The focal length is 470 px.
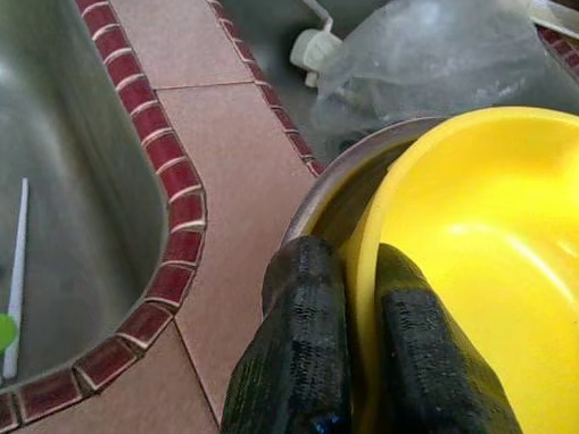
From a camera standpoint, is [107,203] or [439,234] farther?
[107,203]

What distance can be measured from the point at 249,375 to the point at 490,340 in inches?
4.16

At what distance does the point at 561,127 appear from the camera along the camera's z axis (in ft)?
0.418

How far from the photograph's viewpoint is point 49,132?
14.70 inches

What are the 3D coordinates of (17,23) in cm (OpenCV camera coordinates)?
(-19.9, -14.2, 34.5)

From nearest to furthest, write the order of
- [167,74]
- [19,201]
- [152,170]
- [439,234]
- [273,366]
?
[273,366] → [439,234] → [152,170] → [167,74] → [19,201]

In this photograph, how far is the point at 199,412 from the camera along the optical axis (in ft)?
0.574

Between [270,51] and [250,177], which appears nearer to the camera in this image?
[250,177]

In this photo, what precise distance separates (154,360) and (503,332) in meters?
0.129

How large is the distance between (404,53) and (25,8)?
14.34 inches

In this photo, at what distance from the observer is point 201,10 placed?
1.006ft

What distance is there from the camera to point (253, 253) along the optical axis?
221 millimetres

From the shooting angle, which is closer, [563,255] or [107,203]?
[563,255]

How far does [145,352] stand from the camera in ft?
0.594

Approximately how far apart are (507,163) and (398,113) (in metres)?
0.369

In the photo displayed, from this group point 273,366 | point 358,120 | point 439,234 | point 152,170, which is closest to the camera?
point 273,366

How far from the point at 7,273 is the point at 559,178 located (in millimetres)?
342

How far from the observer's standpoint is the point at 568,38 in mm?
514

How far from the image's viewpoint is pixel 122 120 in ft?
0.852

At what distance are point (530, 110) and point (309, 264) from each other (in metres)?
0.086

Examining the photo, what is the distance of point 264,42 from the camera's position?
51.8 cm

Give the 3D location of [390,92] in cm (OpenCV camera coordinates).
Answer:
(11.0, -13.5, 49.6)

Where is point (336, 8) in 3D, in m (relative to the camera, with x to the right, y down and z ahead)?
(0.054, -0.244, 0.537)
